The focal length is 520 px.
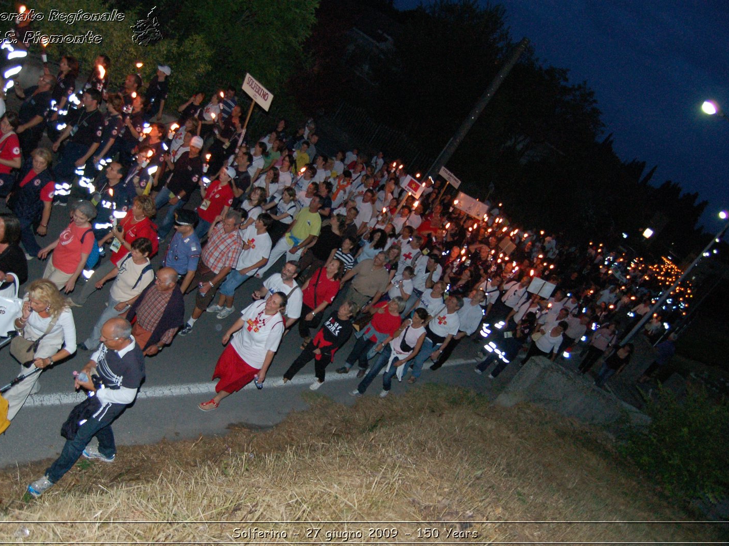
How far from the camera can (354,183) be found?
14.6m

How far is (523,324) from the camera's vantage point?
1148cm

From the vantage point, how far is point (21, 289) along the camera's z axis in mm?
6530

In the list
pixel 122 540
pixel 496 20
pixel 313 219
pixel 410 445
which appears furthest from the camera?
pixel 496 20

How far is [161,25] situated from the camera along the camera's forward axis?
16.8 meters

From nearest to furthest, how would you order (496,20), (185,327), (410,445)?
(410,445) → (185,327) → (496,20)

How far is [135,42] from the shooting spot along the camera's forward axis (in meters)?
13.5

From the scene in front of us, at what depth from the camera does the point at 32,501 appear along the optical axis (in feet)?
13.5

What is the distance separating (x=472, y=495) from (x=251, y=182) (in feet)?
26.5

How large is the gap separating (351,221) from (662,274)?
1661 inches

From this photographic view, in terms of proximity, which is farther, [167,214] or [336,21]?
[336,21]

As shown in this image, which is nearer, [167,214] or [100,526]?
[100,526]

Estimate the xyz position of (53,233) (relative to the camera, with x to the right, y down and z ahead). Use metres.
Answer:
(-5.05, -0.64, 8.32)

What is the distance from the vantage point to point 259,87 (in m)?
10.7

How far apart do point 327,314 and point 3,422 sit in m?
6.29

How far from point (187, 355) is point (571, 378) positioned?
658cm

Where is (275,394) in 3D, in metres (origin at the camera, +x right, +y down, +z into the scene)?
(-1.28, 1.74, 7.37)

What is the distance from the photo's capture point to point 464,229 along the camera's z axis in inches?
746

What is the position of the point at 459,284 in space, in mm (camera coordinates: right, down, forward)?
(2281, 278, 12464)

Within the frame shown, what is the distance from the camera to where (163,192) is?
9.28 metres

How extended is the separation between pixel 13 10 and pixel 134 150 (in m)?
7.09

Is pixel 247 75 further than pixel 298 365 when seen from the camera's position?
Yes

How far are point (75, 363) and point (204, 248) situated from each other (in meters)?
2.25
